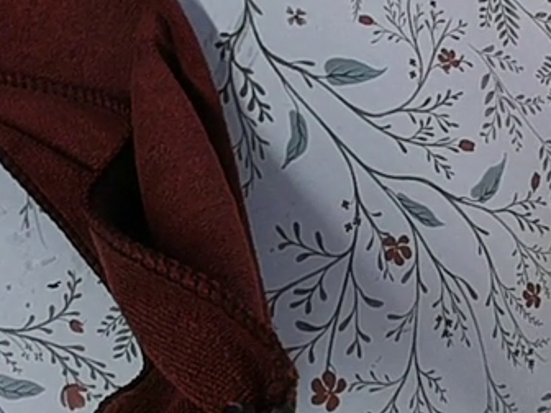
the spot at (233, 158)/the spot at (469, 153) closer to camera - the spot at (233, 158)
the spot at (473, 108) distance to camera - 0.285 m
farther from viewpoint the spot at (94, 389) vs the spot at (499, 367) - the spot at (499, 367)
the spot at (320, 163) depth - 0.261 m
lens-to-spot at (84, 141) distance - 0.228 m
